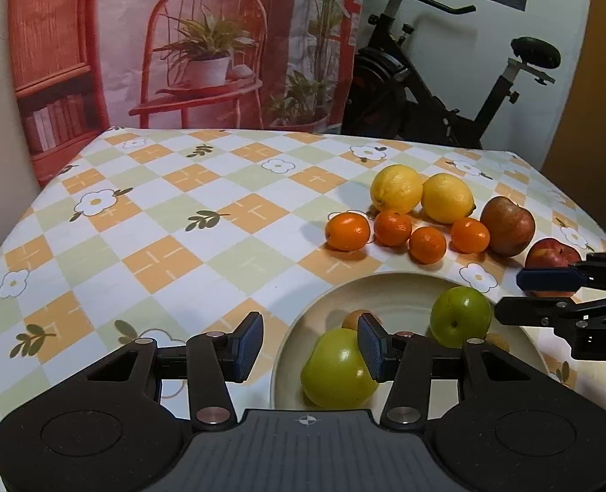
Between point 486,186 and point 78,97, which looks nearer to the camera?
point 486,186

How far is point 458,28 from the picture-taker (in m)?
1.15

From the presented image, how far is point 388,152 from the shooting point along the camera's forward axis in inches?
19.85

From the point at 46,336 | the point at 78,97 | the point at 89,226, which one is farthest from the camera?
the point at 78,97

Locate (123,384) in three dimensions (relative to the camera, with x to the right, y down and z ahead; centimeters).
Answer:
(-4.4, 3.4, 6.5)

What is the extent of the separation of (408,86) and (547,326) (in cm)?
135.6

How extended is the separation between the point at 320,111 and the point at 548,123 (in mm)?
1056

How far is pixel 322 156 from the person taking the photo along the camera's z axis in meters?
0.46

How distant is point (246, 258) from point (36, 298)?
20.3 centimetres

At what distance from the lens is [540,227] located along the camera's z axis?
378mm

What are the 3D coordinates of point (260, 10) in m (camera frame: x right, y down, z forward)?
(-0.134, -0.722, 0.794)

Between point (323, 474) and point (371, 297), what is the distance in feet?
0.68

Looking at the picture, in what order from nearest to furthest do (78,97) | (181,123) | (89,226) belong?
(89,226) → (78,97) → (181,123)

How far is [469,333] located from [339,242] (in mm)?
138

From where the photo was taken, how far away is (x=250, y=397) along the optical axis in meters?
0.18

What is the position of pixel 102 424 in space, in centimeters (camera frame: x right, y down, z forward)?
(-4.2, 3.7, 5.0)

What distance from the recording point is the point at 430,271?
0.29 m

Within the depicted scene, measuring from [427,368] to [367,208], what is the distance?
29.9cm

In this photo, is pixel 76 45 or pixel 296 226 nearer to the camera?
pixel 296 226

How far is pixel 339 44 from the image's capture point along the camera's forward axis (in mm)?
1121

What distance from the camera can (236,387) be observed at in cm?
19.0

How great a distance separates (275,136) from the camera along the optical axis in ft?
1.67

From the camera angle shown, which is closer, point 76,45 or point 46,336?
point 46,336
